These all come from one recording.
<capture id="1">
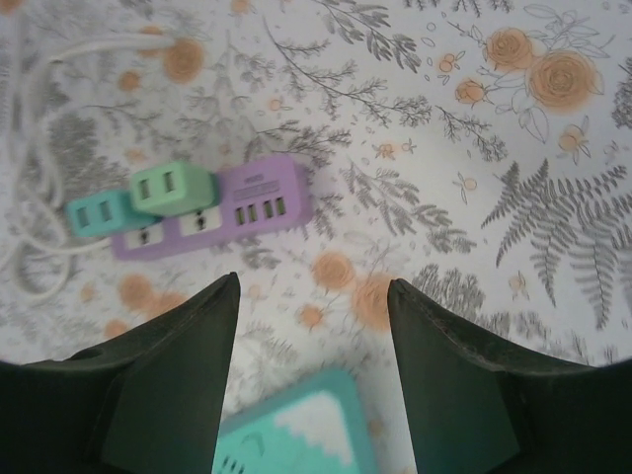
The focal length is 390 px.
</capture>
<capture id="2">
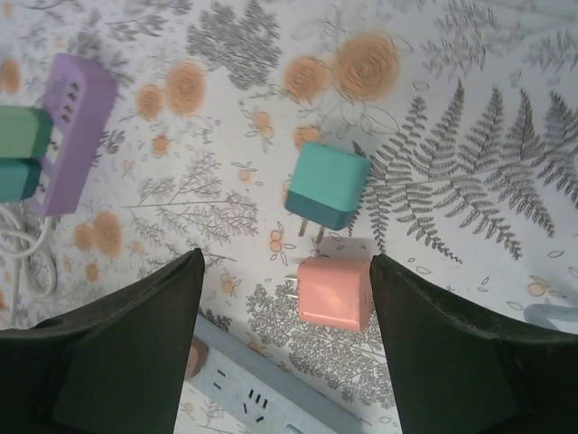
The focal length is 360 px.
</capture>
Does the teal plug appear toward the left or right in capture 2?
Left

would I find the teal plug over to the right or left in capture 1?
Left

